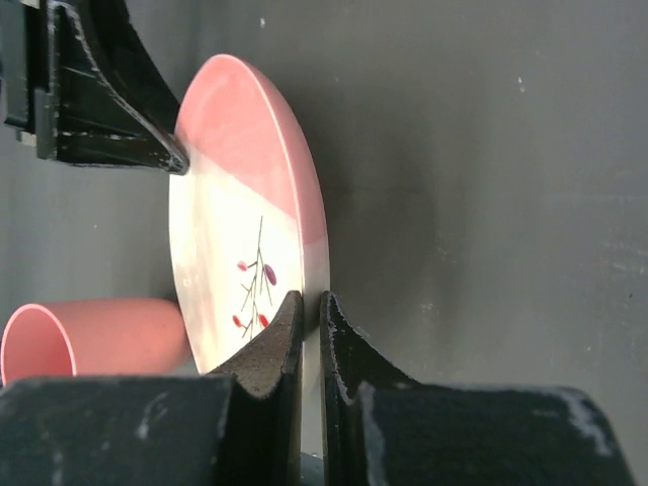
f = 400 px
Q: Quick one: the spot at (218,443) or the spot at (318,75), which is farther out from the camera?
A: The spot at (318,75)
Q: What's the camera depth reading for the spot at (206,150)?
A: 25.3 centimetres
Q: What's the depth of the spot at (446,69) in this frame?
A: 22.5 centimetres
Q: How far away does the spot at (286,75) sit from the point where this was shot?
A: 27.4 centimetres
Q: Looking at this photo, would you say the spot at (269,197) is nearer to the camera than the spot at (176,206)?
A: Yes
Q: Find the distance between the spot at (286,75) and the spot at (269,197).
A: 12.2 centimetres
